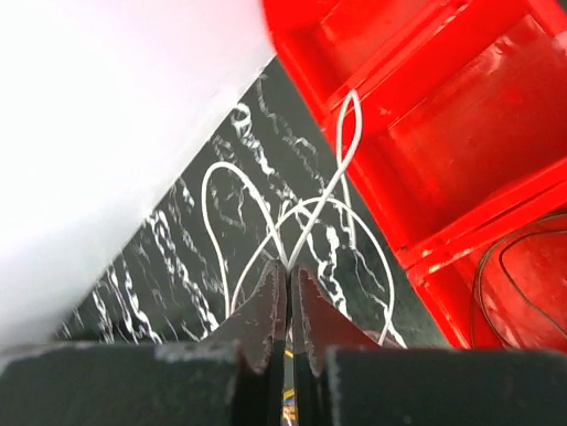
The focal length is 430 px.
- Judging by depth only, is the spot at (288,48) nearer to the viewer than the spot at (46,267)?
= Yes
- Report the depth value at the spot at (113,99). In millimetres, please. Digits only.
= 377
- what depth is the spot at (126,91) at
In millimetres, please. Digits only.
= 375
